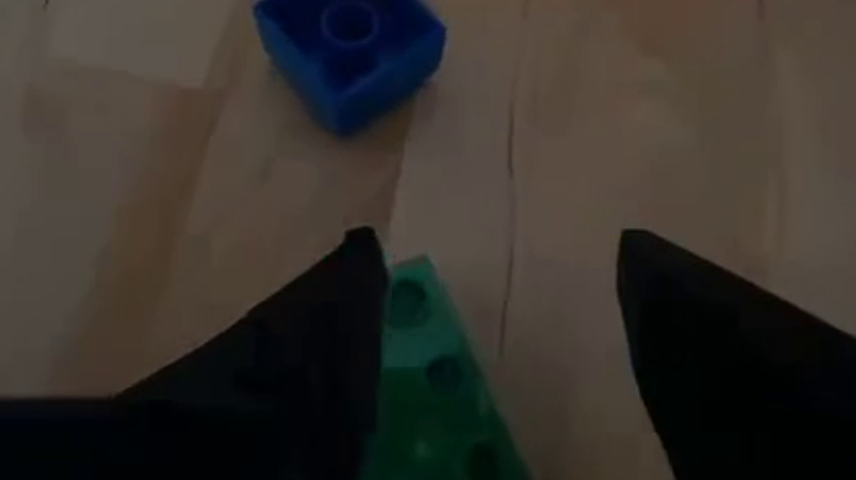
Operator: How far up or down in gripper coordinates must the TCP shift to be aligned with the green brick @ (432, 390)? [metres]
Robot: Down by 0.034m.
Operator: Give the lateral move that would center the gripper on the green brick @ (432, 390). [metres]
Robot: Left by 0.013m.
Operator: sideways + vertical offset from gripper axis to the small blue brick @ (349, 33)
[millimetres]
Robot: Left by 33mm, then up by 27mm.
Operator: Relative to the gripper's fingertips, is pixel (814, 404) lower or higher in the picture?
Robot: Lower.
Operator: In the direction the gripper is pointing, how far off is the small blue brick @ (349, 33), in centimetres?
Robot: 6.2cm.
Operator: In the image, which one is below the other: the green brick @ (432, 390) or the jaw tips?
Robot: The green brick @ (432, 390).
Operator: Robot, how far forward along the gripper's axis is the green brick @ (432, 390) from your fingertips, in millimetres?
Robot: 10mm.
